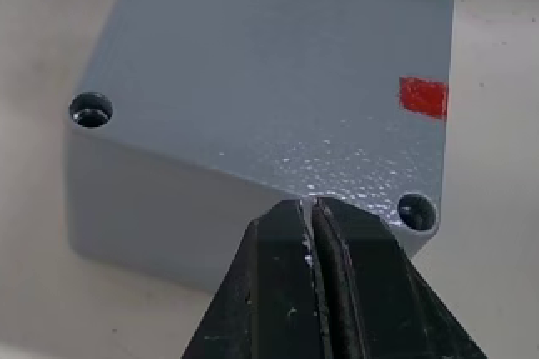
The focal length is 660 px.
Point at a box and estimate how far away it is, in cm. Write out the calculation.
Location: (149, 226)
Edges: (95, 51), (440, 172)
Span in the image = √((440 - 95)² + (172 - 51)²) = 366 px
True span ≈ 6.9 cm
Distance from the camera = focal length × true span / span in the image = 660 × 6.9 / 366 = 12.4 cm
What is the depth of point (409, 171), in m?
0.124
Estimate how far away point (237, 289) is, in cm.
7.6
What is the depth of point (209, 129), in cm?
12.0
